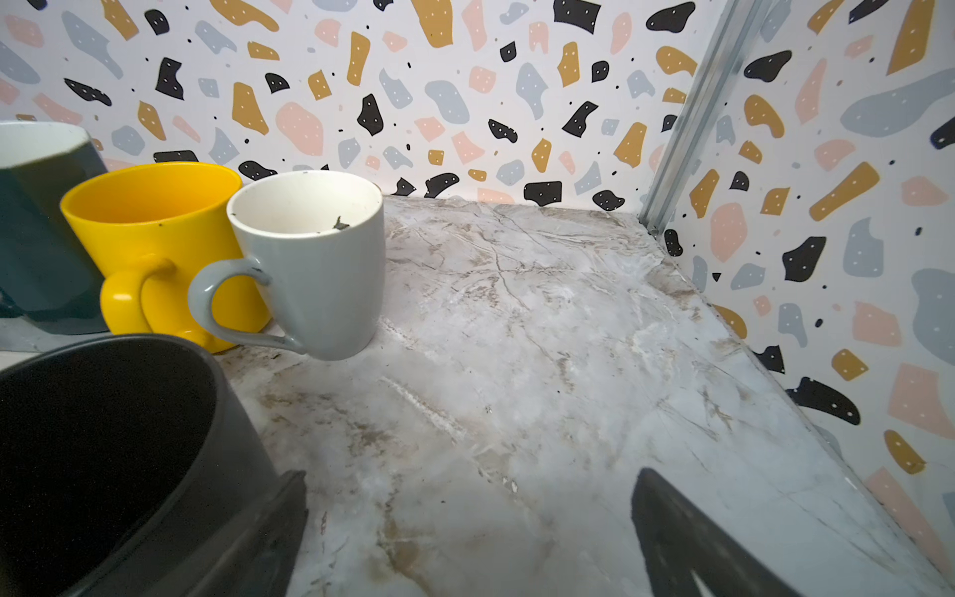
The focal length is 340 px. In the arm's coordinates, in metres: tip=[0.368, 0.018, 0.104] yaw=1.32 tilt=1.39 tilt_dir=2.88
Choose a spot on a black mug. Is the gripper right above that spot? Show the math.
Black mug: pixel (103, 439)
Spot straight below the gripper: (449, 591)
Gap right in the image ~ -0.136 m
Gap up in the image ~ 0.026 m
Image right, in the arm's axes = (cos(yaw), sin(yaw)) = (cos(1.32), sin(1.32)) = (0.248, 0.969)
Image up, in the arm's axes = (-sin(yaw), cos(yaw)) = (-0.969, 0.248)
Move = gap right * image right + gap up * image up = -0.136 * (0.248, 0.969) + 0.026 * (-0.969, 0.248) = (-0.059, -0.125) m
Goal = tip + move = (0.368, 0.018) + (-0.059, -0.125) = (0.309, -0.107) m
Length of the move = sqrt((-0.059)**2 + (-0.125)**2) = 0.138 m
Lined up (within 0.02 m)? 0.138 >= 0.02, so no
